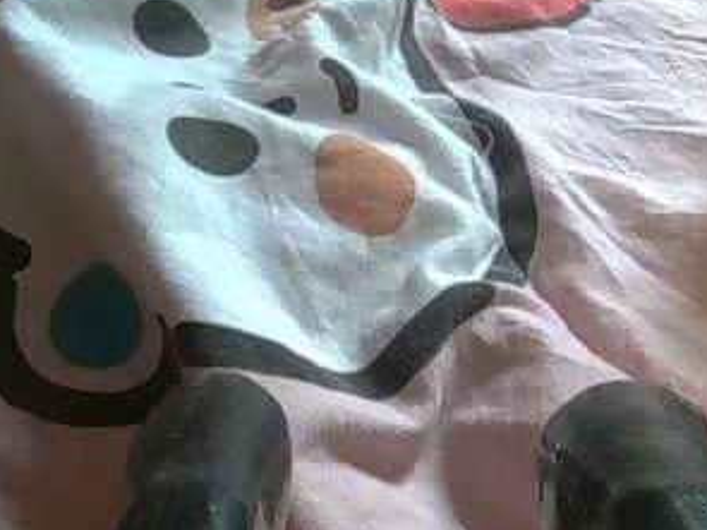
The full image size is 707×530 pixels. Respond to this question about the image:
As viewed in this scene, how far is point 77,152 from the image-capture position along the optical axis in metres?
0.22

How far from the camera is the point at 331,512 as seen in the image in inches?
6.95

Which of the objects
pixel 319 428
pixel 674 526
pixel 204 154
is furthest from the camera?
pixel 204 154

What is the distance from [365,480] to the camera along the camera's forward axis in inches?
7.32

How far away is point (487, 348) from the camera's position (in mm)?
211

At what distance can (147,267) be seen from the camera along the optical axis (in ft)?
0.66

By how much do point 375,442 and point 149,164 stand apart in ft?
0.27

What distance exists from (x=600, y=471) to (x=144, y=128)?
166mm

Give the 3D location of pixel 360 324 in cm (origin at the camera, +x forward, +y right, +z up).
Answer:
(21.0, 0.1, -1.3)

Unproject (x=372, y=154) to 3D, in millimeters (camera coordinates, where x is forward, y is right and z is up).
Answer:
(243, 4, 27)

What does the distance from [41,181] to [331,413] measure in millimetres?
91

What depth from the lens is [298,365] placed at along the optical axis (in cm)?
19.4

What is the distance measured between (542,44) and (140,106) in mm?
138

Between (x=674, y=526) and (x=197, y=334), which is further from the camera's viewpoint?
(x=197, y=334)

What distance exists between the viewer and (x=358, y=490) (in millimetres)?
183

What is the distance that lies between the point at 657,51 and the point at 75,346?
20.3 centimetres

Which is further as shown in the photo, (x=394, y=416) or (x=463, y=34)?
(x=463, y=34)

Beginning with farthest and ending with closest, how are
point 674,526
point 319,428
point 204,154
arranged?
point 204,154, point 319,428, point 674,526

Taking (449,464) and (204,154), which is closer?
(449,464)

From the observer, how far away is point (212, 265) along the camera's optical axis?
0.672ft

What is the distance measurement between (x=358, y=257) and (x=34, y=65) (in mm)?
90

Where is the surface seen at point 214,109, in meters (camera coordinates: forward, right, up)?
(0.237, -0.034, 0.037)

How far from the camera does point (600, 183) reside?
261 mm
